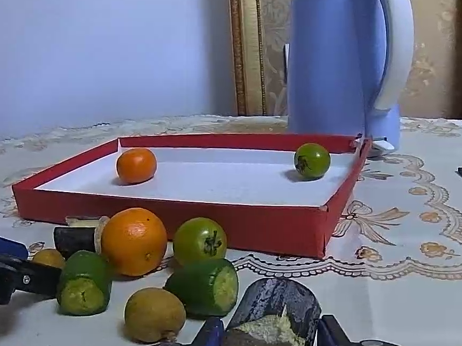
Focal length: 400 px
1. Ignore everything else; how wide is the green tomato at (312, 159)? No need to be exact. Tell me briefly.
That'd be about 3 cm.
